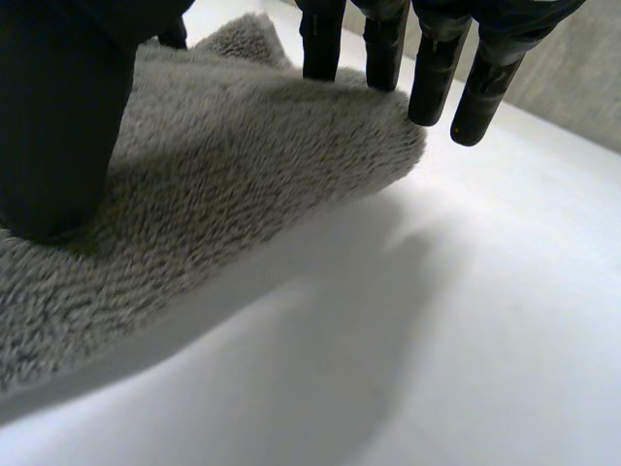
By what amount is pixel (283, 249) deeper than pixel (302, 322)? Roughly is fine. Around 30 millimeters
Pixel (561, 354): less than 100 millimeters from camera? No
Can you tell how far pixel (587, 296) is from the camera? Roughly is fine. Around 201 millimeters
